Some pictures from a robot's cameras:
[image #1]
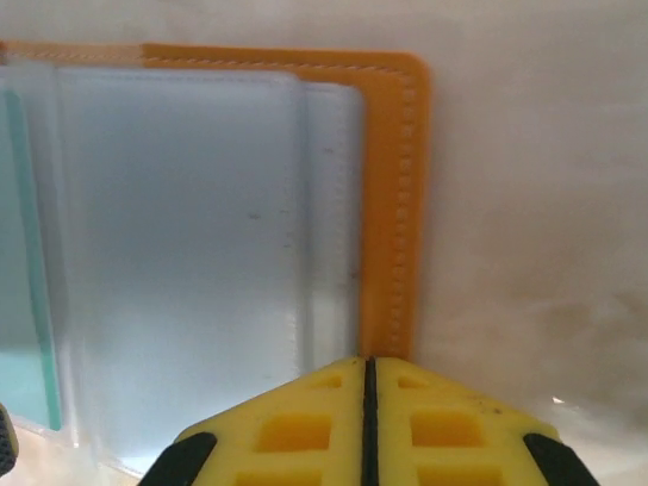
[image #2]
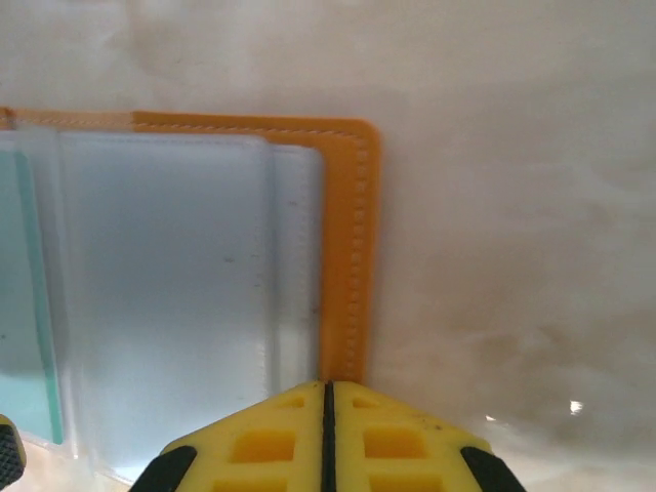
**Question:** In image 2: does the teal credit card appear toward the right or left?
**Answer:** Left

